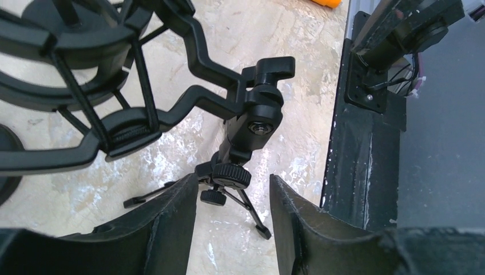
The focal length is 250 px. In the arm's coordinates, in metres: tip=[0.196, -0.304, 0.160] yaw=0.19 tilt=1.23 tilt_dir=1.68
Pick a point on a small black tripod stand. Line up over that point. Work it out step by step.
Small black tripod stand: pixel (221, 173)
Spot straight below the gripper: (233, 180)
Offset right in the image ≈ -0.009 m
Offset up in the image ≈ 0.000 m
Image right, in the arm's axes = (cos(yaw), sin(yaw)) = (cos(0.19), sin(0.19)) = (0.982, 0.189)
Image up, in the arm's axes = (-sin(yaw), cos(yaw)) = (-0.189, 0.982)
Move = offset right × image right + offset up × image up = -0.009 × (0.982, 0.189) + 0.000 × (-0.189, 0.982) = (-0.009, -0.002) m
Target = tip + move = (0.196, -0.304) + (-0.009, -0.002) = (0.187, -0.306) m
Distance to move = √((-0.009)² + (-0.002)²) = 0.009 m
Lined up to begin with (within 0.02 m)? 0.009 < 0.02, so yes
